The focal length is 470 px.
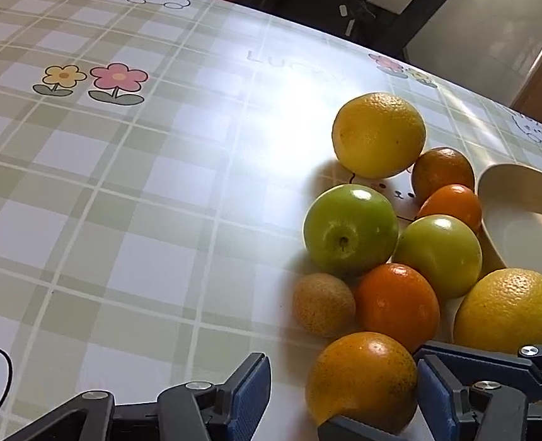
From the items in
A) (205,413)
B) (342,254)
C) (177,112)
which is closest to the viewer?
(205,413)

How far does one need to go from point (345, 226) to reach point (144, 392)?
0.107 metres

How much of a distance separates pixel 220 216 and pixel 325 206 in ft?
0.183

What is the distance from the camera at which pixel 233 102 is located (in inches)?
12.37

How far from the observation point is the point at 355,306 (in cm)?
19.4

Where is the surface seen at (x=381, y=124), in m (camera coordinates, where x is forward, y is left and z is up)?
(0.260, -0.062, 0.055)

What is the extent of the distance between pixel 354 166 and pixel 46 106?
0.620ft

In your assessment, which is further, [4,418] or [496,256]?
[496,256]

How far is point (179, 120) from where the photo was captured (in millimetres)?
282

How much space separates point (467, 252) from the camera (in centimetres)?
20.8

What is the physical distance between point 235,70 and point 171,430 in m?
0.306

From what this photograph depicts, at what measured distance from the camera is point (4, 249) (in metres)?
0.181

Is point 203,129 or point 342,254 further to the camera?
point 203,129

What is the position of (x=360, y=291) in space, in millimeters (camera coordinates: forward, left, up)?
(197, -38, -30)

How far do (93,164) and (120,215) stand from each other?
0.038 meters

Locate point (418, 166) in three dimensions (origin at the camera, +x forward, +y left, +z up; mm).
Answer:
(277, -89, 33)

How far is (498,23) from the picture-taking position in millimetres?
1166

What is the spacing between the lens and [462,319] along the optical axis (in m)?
0.193

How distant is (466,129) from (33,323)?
1.264ft

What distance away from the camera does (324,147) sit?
0.306m

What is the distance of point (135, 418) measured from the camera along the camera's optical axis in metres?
0.093

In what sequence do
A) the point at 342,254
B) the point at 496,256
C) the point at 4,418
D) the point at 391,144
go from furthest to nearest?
the point at 391,144
the point at 496,256
the point at 342,254
the point at 4,418

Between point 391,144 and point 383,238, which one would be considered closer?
point 383,238
